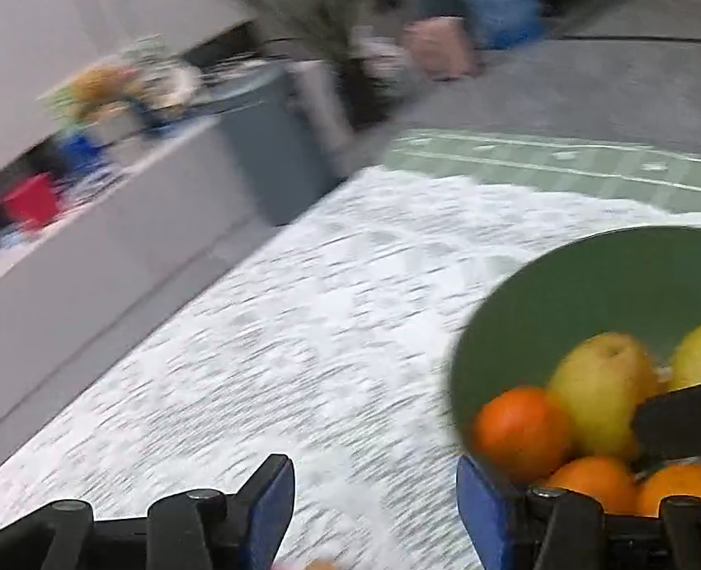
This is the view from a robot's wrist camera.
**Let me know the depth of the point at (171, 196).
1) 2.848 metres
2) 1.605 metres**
2)

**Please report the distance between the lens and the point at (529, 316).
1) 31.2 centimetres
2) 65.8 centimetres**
1)

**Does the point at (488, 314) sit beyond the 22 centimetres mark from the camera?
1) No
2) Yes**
2)

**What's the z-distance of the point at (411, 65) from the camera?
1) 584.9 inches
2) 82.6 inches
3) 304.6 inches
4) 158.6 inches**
2)

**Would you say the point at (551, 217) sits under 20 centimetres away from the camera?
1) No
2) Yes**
1)

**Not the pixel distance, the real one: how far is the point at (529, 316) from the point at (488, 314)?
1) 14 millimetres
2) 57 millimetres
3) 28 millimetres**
3)

